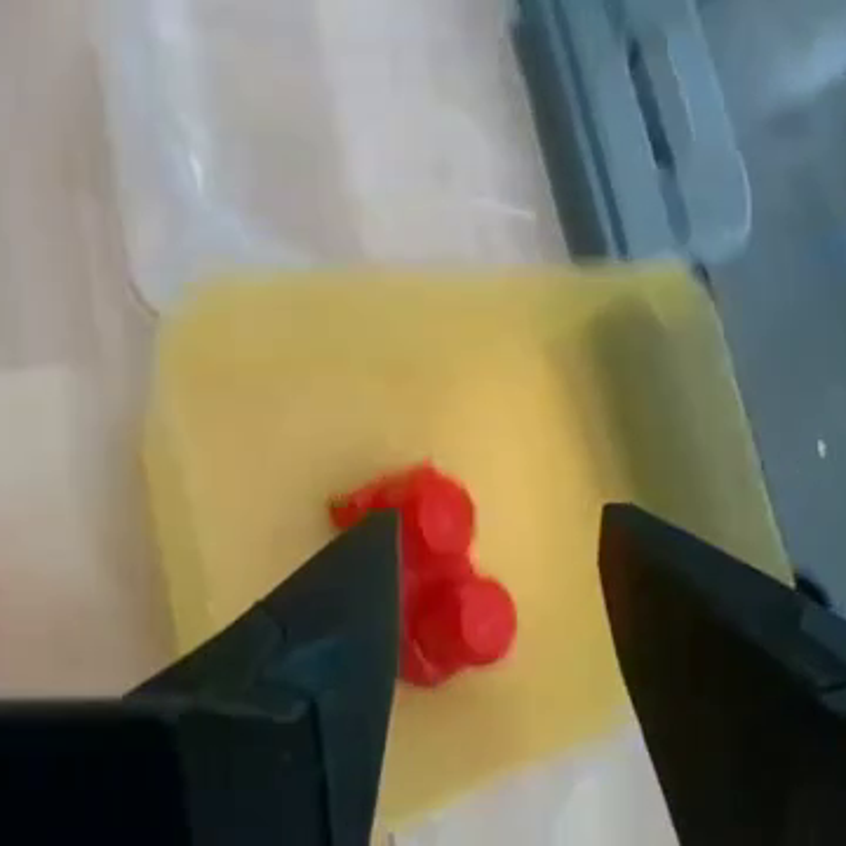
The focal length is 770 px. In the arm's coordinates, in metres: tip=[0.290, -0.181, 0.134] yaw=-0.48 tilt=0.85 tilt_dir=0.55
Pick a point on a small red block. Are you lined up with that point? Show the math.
Small red block: at (428, 598)
Going straight down, the gripper lands at: (222, 620)
Error right in the image ≈ 0.054 m
Error up in the image ≈ 0.008 m
Image right, in the arm's axes = (cos(yaw), sin(yaw)) = (cos(-0.48), sin(-0.48)) = (0.887, -0.462)
Image up, in the arm's axes = (-sin(yaw), cos(yaw)) = (0.462, 0.887)
Move = error right × image right + error up × image up = 0.054 × (0.887, -0.462) + 0.008 × (0.462, 0.887) = (0.052, -0.018) m
New position = tip + move = (0.290, -0.181) + (0.052, -0.018) = (0.342, -0.199) m
Length of the move = √(0.052² + (-0.018)²) = 0.055 m
Lined up (within 0.02 m)? 0.055 ≥ 0.02, so no
